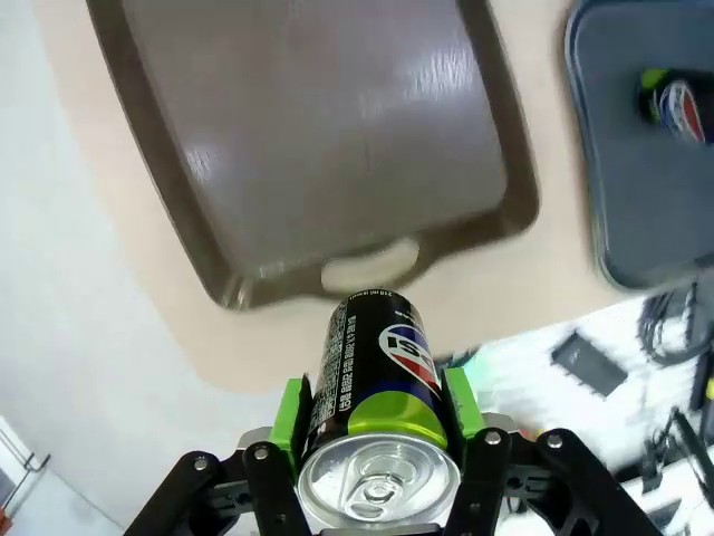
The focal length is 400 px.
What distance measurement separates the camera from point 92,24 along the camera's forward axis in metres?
0.24

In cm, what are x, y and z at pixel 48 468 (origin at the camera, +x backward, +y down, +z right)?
(-197.3, 125.1, -220.0)

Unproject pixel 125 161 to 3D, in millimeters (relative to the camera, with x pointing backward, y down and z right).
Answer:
(-313, -117, -220)

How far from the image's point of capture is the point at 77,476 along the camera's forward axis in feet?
6.29

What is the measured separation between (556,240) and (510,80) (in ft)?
0.47

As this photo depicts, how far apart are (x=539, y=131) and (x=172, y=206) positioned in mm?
304

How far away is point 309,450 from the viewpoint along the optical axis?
0.348ft

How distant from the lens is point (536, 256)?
329 mm

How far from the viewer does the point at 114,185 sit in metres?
0.33

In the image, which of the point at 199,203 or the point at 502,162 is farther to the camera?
the point at 199,203

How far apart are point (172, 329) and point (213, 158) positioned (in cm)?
20.1

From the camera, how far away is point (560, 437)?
95mm

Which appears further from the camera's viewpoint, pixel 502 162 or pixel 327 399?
pixel 502 162

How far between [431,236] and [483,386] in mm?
348

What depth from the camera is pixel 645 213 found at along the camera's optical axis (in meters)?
0.30

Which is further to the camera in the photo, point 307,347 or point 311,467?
point 307,347

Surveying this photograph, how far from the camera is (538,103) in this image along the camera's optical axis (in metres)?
0.27

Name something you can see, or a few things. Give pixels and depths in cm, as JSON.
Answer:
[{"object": "slim black can", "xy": [375, 375], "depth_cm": 12.3}]
